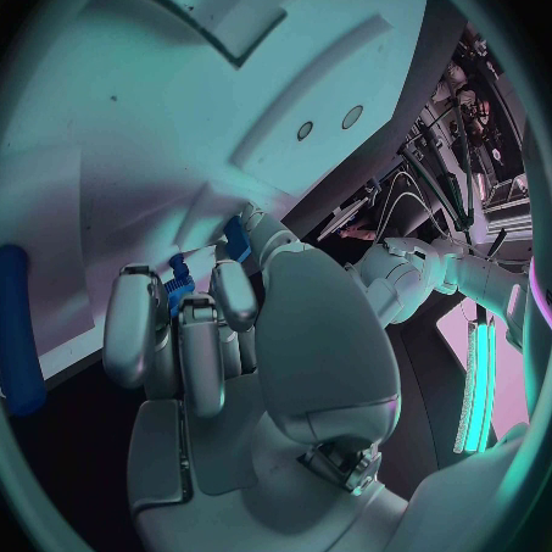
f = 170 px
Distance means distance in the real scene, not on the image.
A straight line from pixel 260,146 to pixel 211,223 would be 5.8 centimetres long.
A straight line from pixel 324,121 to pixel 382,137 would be 21.9 centimetres long.
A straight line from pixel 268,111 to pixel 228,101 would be 2.5 centimetres long.
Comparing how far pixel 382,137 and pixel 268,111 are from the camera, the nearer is pixel 268,111.
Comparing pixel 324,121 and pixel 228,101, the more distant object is pixel 324,121.
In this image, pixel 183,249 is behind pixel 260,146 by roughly 3.1 centimetres.
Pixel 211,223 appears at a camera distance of 11.4 centimetres.
